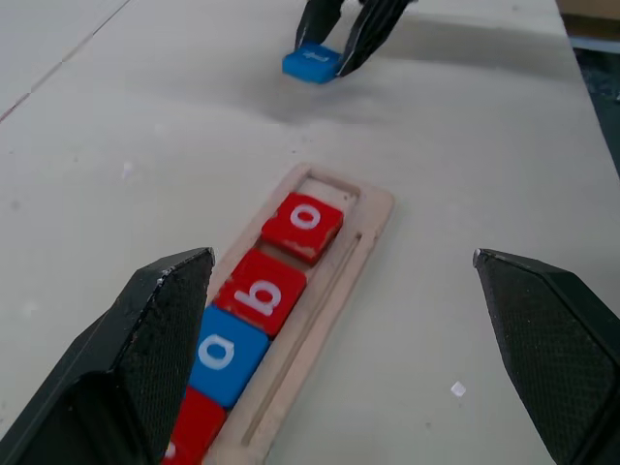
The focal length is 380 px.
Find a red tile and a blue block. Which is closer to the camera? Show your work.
Red tile: at (304, 225), depth ~ 18.7 cm
Blue block: at (231, 349), depth ~ 14.9 cm
Depths: 14.9 < 18.7
Answer: blue block
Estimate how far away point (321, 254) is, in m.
0.182
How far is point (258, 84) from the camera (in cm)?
26.6
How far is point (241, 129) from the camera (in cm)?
24.1
